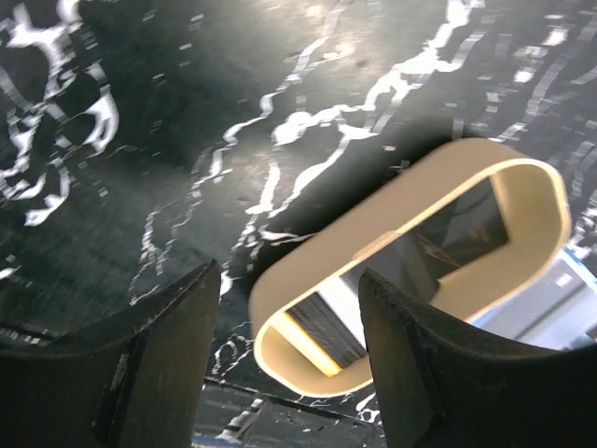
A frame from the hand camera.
In the photo, the tan tray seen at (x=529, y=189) is found to the right of the gripper.
Along the gripper's pointing direction, the tan tray lies ahead of the fingertips by 3 in.
